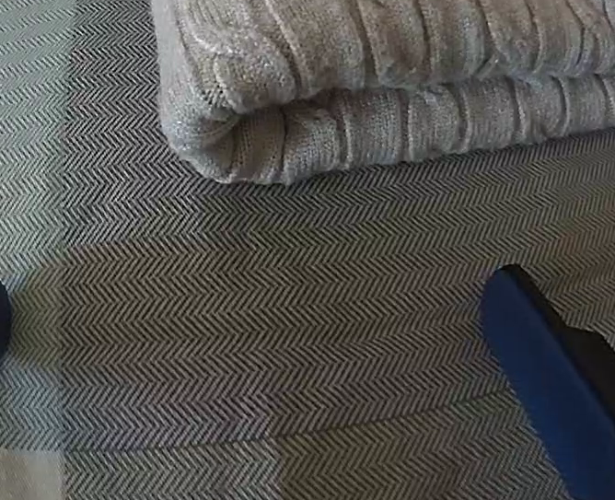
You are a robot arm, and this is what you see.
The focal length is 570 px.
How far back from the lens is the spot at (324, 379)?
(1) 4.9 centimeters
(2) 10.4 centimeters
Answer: 2
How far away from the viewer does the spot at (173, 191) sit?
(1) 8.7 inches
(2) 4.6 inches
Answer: 2
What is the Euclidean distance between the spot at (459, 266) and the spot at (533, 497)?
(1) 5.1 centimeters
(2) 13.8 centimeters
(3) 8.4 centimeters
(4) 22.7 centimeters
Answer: 1
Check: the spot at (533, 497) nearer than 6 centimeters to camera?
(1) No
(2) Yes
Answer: 1
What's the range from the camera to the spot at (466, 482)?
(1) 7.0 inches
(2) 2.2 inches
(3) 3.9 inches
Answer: 3
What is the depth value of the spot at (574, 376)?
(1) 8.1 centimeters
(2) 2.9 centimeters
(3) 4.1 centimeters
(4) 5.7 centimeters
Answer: 1
